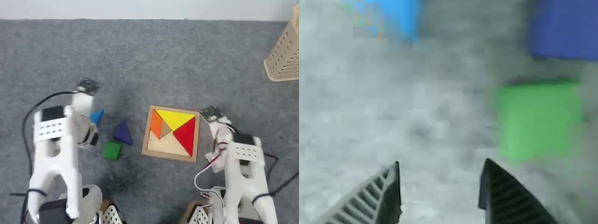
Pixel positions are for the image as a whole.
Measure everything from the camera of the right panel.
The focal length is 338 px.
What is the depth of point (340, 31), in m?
0.149
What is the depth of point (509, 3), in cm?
14.3
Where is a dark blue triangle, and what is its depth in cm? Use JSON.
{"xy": [577, 17], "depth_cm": 13.7}
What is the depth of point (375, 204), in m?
0.103
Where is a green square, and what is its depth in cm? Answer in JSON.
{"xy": [539, 118], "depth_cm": 15.3}
